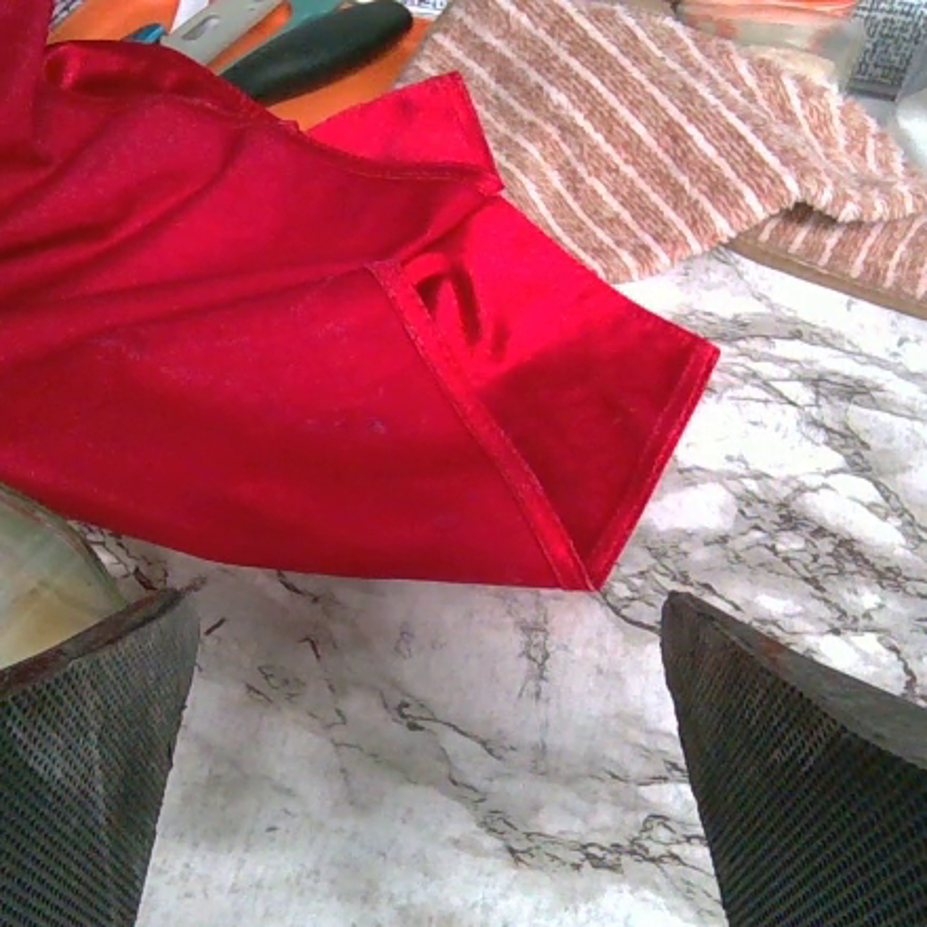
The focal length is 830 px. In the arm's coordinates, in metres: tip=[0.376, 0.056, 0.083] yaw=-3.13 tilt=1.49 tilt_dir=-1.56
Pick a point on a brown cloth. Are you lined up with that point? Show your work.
Brown cloth: at (652, 142)
Where the gripper would land if lowered straight down: (393, 751)
Error right in the image ≈ 0.090 m
Error up in the image ≈ 0.218 m
Image right, in the arm's axes = (cos(yaw), sin(yaw)) = (cos(-3.13), sin(-3.13)) = (-1.000, -0.012)
Image up, in the arm's axes = (-sin(yaw), cos(yaw)) = (0.012, -1.000)
Move = error right * image right + error up * image up = 0.090 * (-1.000, -0.012) + 0.218 * (0.012, -1.000) = (-0.087, -0.219) m
Target = tip + move = (0.376, 0.056) + (-0.087, -0.219) = (0.289, -0.163) m
Distance to move = sqrt((-0.087)^2 + (-0.219)^2) = 0.236 m
Lined up (within 0.02 m)? 0.236 >= 0.02, so no
